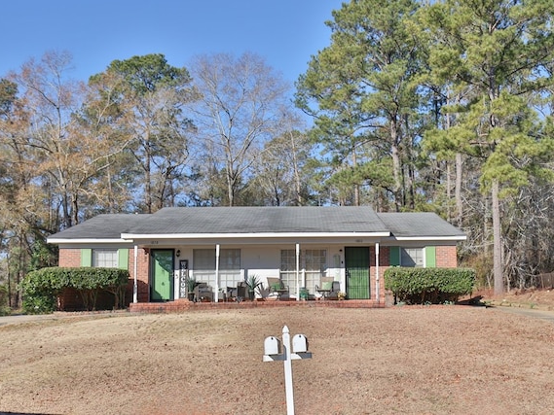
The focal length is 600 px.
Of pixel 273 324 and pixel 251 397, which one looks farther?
pixel 273 324

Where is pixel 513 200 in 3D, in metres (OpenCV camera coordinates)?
(11.57, -0.33, 29.20)

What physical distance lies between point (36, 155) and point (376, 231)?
23382 mm

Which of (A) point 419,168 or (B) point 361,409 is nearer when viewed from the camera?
(B) point 361,409

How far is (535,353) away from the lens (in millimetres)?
10073

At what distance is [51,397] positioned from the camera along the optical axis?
8.22m

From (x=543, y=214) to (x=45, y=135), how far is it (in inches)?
1062

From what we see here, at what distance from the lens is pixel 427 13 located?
80.3 ft

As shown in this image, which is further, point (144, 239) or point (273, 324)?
point (144, 239)

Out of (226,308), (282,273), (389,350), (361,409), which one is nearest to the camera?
(361,409)

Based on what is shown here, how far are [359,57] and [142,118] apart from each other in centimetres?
1390

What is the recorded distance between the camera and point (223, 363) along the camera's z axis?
31.4 ft

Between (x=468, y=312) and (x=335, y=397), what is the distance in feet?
28.7

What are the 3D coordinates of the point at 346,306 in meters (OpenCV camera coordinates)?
(2.11, 3.03, 18.19)

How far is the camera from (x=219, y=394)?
8100 millimetres

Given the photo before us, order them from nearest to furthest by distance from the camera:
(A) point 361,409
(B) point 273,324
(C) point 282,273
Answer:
1. (A) point 361,409
2. (B) point 273,324
3. (C) point 282,273

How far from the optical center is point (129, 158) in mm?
40725

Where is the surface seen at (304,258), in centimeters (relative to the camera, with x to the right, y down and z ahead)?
(96, 179, 2111)

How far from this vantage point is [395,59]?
33673 mm

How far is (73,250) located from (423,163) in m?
21.6

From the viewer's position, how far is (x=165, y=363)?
9683 mm

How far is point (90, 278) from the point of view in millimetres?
18907

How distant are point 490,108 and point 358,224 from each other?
318 inches
